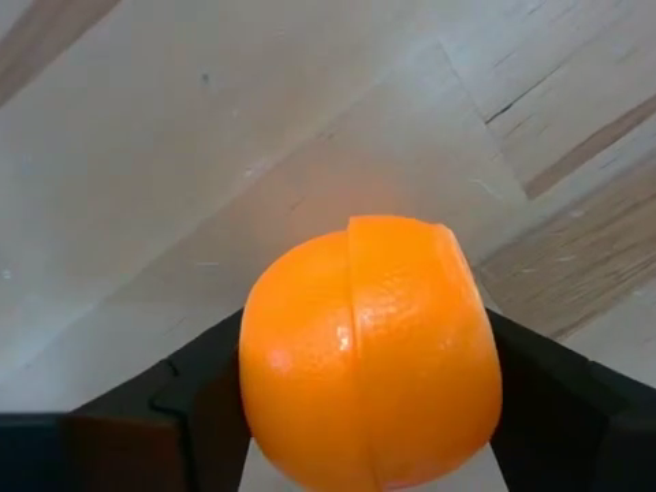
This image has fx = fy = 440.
Which way is the orange toy fruit seen at (368, 357) from the fingertips, left or right, and how far? -> Left: 4 mm.
